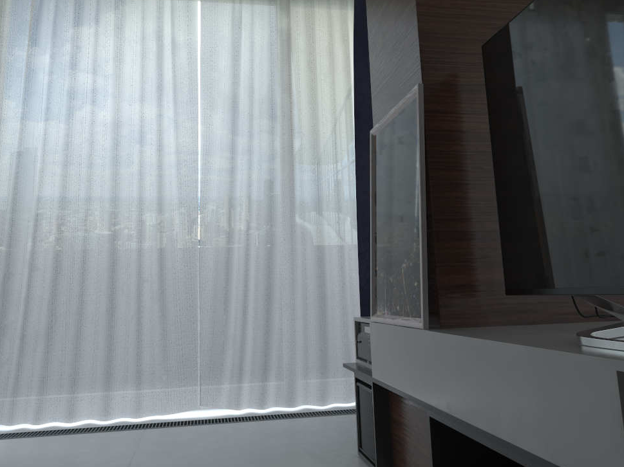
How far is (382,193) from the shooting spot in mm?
1990

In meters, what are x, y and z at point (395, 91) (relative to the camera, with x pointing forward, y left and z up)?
(1.88, -0.28, 0.48)

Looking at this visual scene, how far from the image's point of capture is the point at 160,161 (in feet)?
10.2

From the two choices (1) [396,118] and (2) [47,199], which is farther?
(2) [47,199]

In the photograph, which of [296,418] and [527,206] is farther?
[296,418]

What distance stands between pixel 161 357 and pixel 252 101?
1497 millimetres

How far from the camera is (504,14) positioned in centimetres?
173

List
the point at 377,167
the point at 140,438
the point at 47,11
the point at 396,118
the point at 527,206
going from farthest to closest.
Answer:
1. the point at 47,11
2. the point at 140,438
3. the point at 377,167
4. the point at 396,118
5. the point at 527,206

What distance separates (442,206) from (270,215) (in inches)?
66.5

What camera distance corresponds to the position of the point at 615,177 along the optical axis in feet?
3.62

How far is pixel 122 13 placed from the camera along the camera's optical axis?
315 centimetres

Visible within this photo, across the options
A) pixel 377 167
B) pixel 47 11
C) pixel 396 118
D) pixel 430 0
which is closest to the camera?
pixel 430 0

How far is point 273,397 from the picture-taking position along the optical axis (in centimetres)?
315

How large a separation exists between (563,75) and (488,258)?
0.57 metres

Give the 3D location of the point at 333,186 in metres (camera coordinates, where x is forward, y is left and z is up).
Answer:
(3.33, -0.12, 0.27)

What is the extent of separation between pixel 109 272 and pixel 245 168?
0.93 m

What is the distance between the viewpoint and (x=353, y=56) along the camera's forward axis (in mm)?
3407

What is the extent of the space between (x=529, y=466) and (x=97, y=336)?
2474 mm

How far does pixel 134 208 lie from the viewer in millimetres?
3118

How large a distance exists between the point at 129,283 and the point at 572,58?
2.51 m

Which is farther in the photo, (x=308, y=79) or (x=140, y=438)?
(x=308, y=79)

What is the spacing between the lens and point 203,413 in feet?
10.2

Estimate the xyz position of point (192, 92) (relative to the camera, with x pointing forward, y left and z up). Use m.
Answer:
(3.21, 0.69, 0.81)
